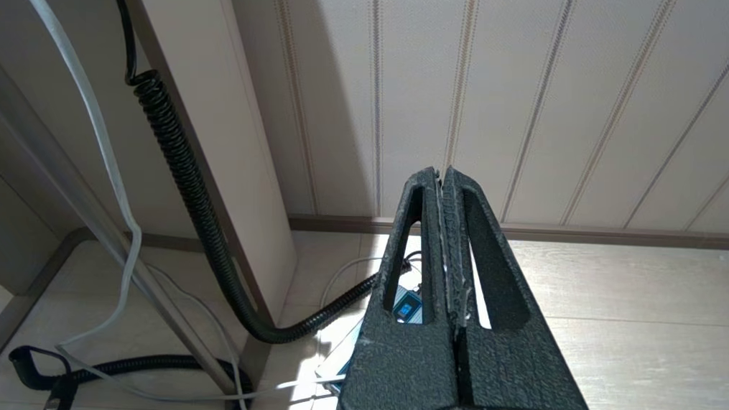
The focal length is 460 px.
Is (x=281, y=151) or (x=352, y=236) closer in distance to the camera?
(x=281, y=151)

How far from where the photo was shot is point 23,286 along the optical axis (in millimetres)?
885

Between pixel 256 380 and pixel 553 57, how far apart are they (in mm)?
653

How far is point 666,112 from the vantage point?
0.62m

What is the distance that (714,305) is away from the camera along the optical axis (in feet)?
2.50

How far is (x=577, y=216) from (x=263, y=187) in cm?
55.7

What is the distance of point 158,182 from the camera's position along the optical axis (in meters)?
0.81

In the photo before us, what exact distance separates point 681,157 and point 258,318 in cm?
68.2

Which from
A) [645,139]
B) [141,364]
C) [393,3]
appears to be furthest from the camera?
[141,364]

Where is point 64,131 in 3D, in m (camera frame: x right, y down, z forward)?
(-0.470, -0.115, 0.758)

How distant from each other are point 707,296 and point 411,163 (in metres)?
0.57

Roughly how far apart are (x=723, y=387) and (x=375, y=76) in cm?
71.6

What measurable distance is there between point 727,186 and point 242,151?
753 mm

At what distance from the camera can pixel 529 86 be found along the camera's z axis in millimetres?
634

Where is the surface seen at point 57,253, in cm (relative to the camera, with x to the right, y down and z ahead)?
(-59.6, 9.3, 94.3)

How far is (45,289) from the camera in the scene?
0.90 meters

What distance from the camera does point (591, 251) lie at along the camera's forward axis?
2.786 ft

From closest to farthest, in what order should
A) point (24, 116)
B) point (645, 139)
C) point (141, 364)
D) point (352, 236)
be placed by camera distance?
point (24, 116) < point (645, 139) < point (141, 364) < point (352, 236)

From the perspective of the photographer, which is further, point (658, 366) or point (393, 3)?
point (658, 366)

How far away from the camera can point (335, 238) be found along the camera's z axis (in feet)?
3.09

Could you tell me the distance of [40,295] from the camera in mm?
887

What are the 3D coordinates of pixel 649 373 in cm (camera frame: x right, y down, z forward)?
(45.0, 26.6, 70.2)

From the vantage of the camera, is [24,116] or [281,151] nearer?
[24,116]
